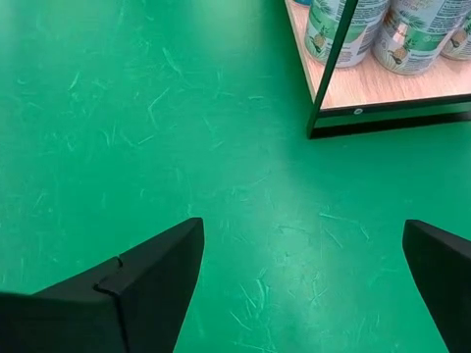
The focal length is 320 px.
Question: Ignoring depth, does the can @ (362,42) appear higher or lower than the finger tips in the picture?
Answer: Higher

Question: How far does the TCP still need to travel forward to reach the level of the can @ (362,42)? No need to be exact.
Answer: About 18 centimetres

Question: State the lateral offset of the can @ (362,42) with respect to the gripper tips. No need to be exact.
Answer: Right 6 centimetres

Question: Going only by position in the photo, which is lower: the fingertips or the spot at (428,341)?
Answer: The spot at (428,341)

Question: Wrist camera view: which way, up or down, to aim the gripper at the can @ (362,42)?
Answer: Up

